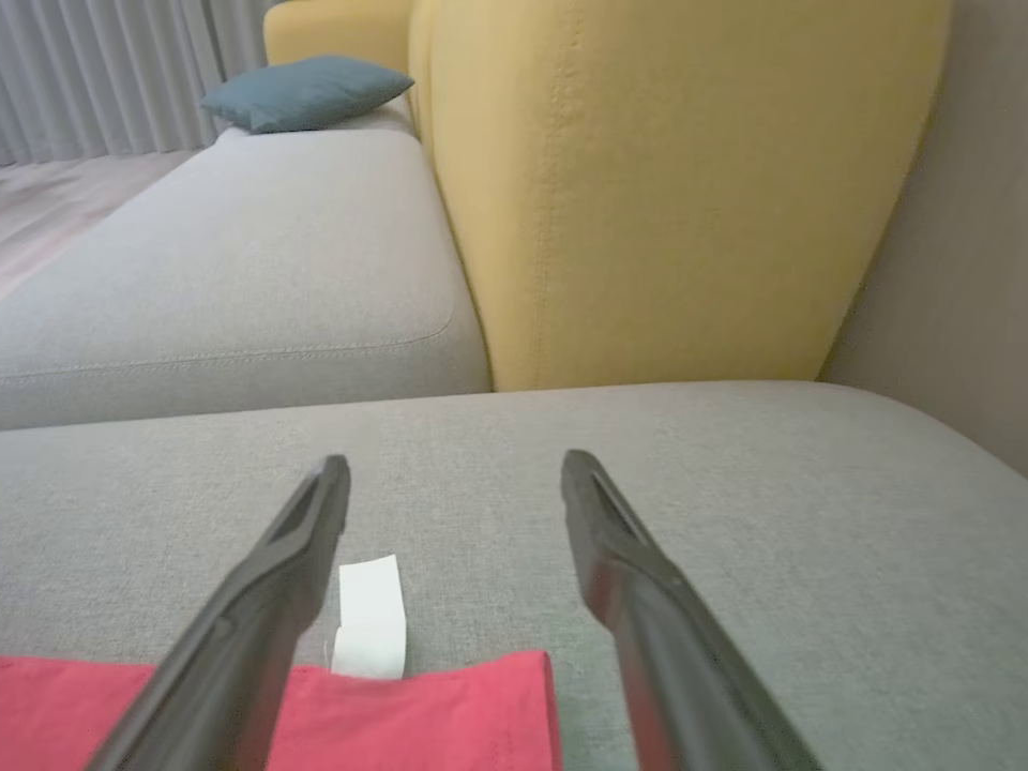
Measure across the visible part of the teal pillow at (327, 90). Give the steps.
Actual span: about 53.6 cm
Opposite edges: (214, 113), (405, 75)
Span in the image = sqrt((405 - 214)^2 + (113 - 75)^2) = 195 px
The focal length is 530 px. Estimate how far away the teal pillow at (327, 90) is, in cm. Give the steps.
Distance from the camera = focal length * actual span / span in the image = 530 * 53.6 / 195 = 145.7 cm
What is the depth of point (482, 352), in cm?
56.0
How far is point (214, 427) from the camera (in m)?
0.35
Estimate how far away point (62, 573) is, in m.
0.24
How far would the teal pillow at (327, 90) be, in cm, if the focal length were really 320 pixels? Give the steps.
Distance from the camera = focal length * actual span / span in the image = 320 * 53.6 / 195 = 88.0 cm
